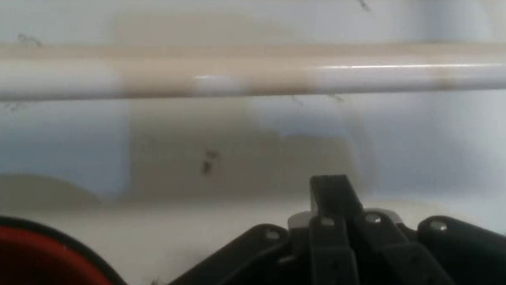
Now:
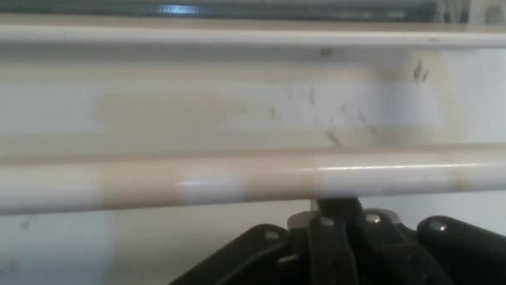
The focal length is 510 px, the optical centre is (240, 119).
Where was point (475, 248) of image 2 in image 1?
on the gripper
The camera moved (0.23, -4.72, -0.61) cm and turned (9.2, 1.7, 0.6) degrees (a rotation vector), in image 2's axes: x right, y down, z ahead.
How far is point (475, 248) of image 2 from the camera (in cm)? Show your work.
Match in image 1: it moves with the camera, so can't triangulate
Estimated depth ≈ 12.9 cm
